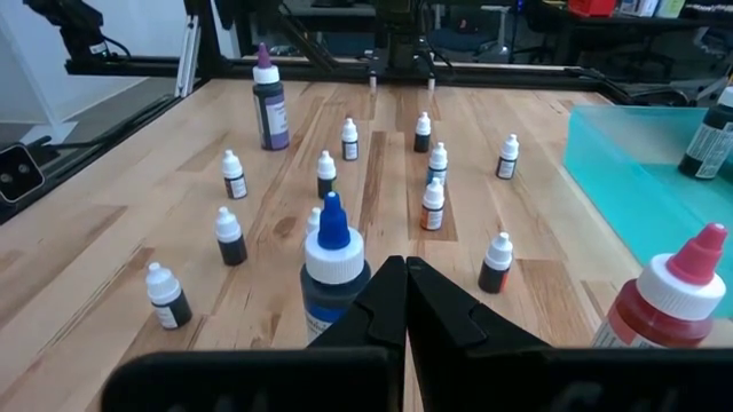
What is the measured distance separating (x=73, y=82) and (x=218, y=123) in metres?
2.271

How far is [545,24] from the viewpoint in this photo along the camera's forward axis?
2509 millimetres

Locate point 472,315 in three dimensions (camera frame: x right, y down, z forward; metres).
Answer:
(0.018, 0.020, 0.068)

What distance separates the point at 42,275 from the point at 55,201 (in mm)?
115

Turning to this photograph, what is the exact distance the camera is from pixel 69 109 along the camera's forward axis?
212.0 centimetres

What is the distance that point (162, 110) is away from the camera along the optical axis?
0.570 meters

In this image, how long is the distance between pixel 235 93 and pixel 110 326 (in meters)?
0.495

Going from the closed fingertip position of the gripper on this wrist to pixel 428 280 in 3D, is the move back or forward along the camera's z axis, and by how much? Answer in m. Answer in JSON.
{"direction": "back", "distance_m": 0.023}

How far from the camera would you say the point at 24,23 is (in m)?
1.839

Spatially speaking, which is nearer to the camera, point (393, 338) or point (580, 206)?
point (393, 338)

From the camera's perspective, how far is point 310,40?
0.701 metres

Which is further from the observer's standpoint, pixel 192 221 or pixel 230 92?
pixel 230 92

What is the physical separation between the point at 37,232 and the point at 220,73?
0.484 m

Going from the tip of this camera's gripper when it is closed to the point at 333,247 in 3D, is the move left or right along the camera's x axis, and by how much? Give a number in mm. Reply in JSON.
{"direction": "left", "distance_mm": 28}

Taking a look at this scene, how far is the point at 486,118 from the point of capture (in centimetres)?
56.7

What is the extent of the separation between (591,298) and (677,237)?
0.071 m

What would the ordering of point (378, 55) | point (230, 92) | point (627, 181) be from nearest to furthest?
point (627, 181) → point (230, 92) → point (378, 55)

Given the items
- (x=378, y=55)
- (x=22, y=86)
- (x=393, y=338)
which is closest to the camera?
(x=393, y=338)

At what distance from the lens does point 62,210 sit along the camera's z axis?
0.351 metres

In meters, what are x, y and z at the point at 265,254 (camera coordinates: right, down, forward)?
(-0.089, 0.038, 0.306)

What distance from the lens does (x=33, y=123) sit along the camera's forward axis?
203.0cm

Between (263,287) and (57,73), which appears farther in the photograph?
(57,73)

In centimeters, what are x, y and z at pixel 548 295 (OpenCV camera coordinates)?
(13.0, 6.5, 27.5)

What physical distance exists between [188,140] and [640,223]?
50.5 centimetres

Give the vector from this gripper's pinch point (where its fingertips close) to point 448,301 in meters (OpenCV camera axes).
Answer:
(0.005, 0.000, -0.034)

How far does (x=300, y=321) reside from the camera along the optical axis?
0.253 m

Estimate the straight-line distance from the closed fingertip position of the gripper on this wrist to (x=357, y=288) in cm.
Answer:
7.2
